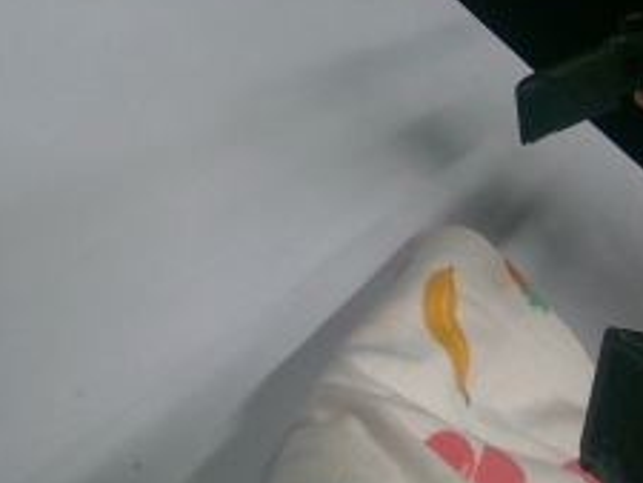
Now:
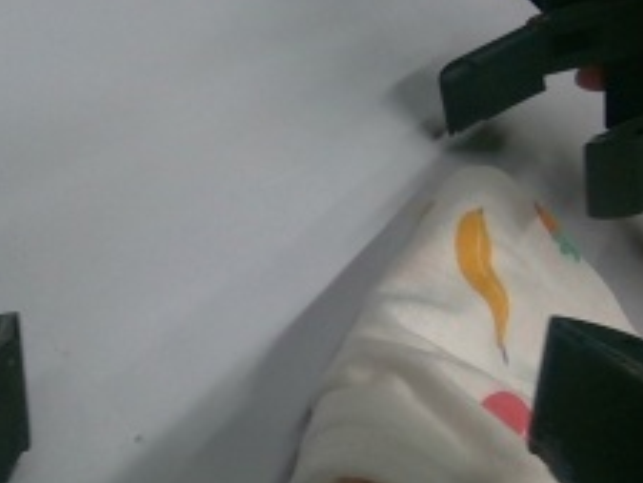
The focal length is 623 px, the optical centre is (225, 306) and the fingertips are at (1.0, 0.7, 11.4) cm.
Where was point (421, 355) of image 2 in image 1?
[375, 399]
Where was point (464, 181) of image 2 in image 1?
[440, 241]
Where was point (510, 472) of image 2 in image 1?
out of view
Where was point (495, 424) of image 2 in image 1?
[435, 459]
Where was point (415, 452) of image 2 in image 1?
[361, 481]
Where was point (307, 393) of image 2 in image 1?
[284, 429]
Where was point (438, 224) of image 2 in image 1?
[410, 281]
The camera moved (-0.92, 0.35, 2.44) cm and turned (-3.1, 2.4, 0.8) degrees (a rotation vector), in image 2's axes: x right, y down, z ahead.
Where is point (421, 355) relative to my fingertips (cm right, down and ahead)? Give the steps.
Match in image 1: (375, 399)
Lens distortion: small
With the camera's turn undone = (375, 399) rotated by (3.1, -2.4, -0.8) degrees = (348, 362)
Parallax in x = 348 - 421 = -73 px
Pixels from centre = 348 - 225 = 123 px
Depth = (focal length · move right - pixels from centre · move ahead) / parallax = (623 · (-0.92) - 123 · 2.44) / (-73) = (-573.16 - 300.12) / (-73) = -873.28 / (-73) = 12.0 cm
Right of the camera = (x - centre x) · depth / focal length = (421 - 225) · 12.0 / 623 = 3.8 cm
Down from the camera = (y - centre y) · depth / focal length = (355 - 306) · 12.0 / 623 = 0.9 cm
Offset = (right, down, depth) - fingertips = (3.8, 0.9, 12.0) - (1.0, 0.7, 11.4) = (2.8, 0.2, 0.6) cm
Between the fingers? maybe
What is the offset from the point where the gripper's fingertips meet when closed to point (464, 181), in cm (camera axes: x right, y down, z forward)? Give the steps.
Match in image 1: (440, 241)
Lens distortion: small
With the camera's turn undone = (440, 241) rotated by (3.1, -2.4, -0.8) degrees = (411, 205)
Parallax in x = 411 - 464 = -53 px
Pixels from centre = 411 - 225 = 186 px
Depth = (focal length · move right - pixels from centre · move ahead) / parallax = (623 · (-0.92) - 186 · 2.44) / (-53) = (-573.16 - 453.84) / (-53) = -1027 / (-53) = 19.4 cm
Right of the camera = (x - centre x) · depth / focal length = (464 - 225) · 19.4 / 623 = 7.4 cm
Down from the camera = (y - centre y) · depth / focal length = (181 - 306) · 19.4 / 623 = -3.9 cm
Offset = (right, down, depth) - fingertips = (7.4, -3.9, 19.4) - (1.0, 0.7, 11.4) = (6.4, -4.6, 8.0) cm
Between the fingers? no
